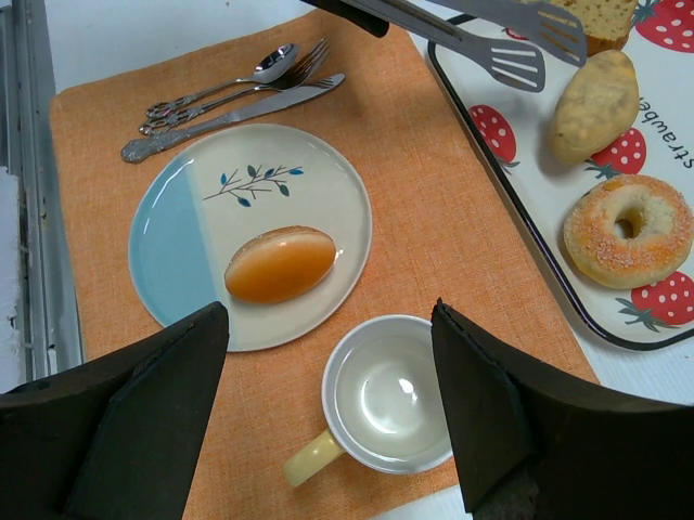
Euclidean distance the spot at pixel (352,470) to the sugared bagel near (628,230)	28 centimetres
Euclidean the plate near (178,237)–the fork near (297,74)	20 centimetres
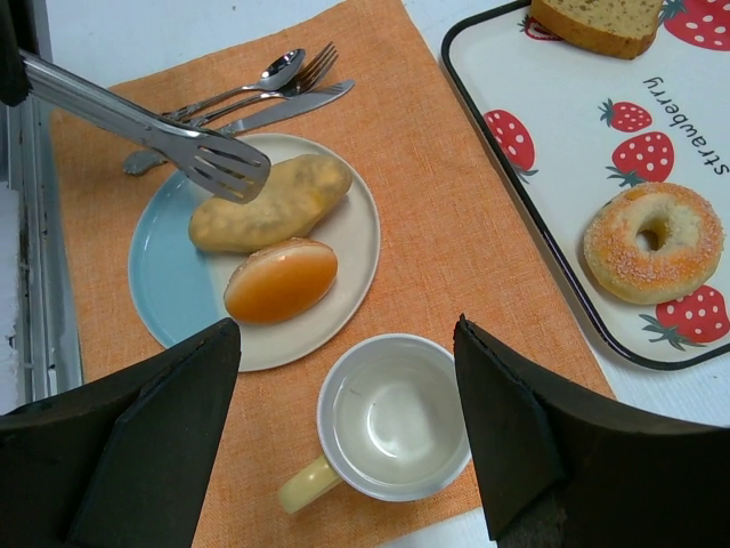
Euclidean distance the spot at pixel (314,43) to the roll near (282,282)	27 centimetres
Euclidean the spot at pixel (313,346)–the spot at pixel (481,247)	15 centimetres
